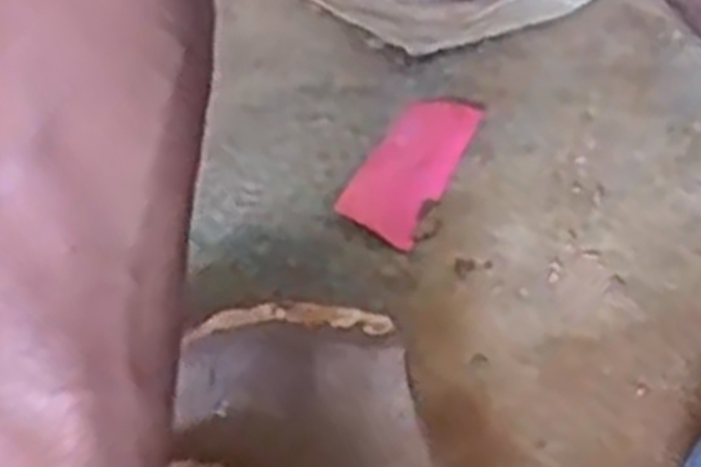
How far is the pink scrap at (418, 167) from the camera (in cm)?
64.3
